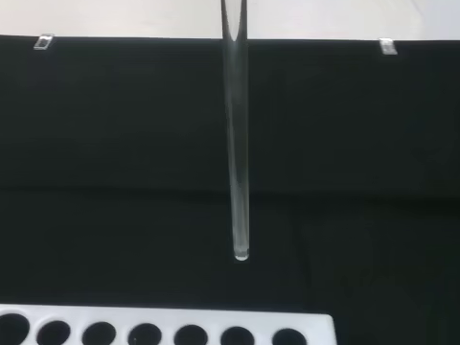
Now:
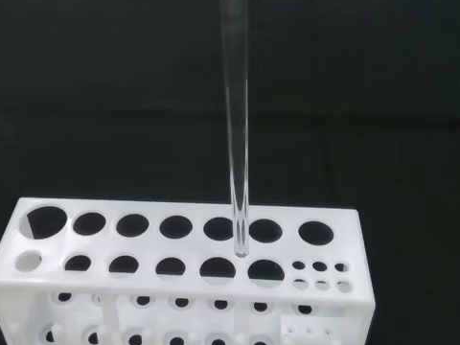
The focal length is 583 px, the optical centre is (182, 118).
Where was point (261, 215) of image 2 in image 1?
[233, 321]
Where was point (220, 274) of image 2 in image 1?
out of view
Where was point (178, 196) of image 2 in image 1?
[150, 285]
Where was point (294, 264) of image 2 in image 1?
out of view
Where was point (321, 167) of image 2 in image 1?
[295, 250]
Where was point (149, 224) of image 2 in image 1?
[117, 334]
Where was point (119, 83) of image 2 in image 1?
[90, 157]
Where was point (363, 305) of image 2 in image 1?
out of view
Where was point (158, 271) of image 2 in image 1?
out of view
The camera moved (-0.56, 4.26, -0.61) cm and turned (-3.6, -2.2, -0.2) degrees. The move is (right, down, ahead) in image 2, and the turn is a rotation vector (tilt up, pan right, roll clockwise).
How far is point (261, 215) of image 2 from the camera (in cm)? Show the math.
Same point in image 1: (233, 321)
Lens distortion: small
With the camera's turn undone = (233, 321) rotated by (3.6, 2.2, 0.2) degrees = (254, 282)
Disparity in y = 282 − 215 = 67 px
Pixels from centre = 282 − 118 = 164 px
Depth = (focal length × move down − pixels from centre × move ahead) / disparity = (583 × 4.26 − 164 × (-0.61)) / 67 = (2483.58 − (-100.04)) / 67 = 2583.62 / 67 = 38.6 cm
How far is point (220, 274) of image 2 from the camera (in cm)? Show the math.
Same point in image 1: out of view, so can't triangulate
Depth ≈ 36.9 cm
